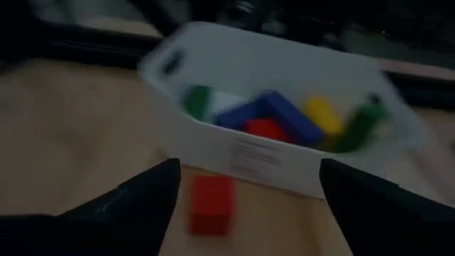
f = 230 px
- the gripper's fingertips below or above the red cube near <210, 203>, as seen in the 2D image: above
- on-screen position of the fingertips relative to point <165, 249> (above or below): above
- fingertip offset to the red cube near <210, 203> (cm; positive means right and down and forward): (-2, 4, 3)
